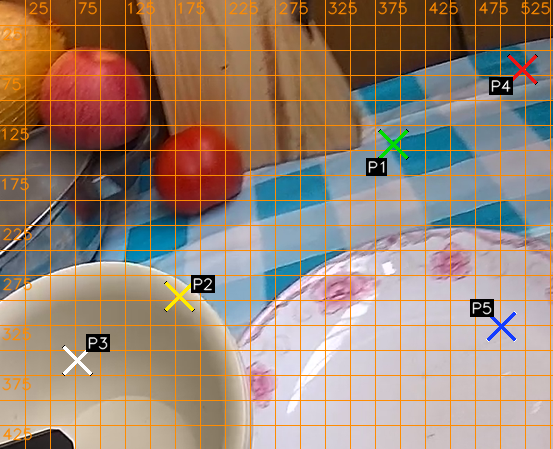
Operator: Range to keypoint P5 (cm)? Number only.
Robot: 24.9
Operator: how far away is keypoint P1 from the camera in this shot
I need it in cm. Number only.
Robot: 44.5
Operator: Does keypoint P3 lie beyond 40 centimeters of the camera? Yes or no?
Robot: no
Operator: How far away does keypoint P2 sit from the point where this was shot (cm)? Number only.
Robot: 14.7
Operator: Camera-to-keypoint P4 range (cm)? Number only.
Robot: 48.4
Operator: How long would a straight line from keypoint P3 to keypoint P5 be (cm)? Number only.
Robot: 18.4
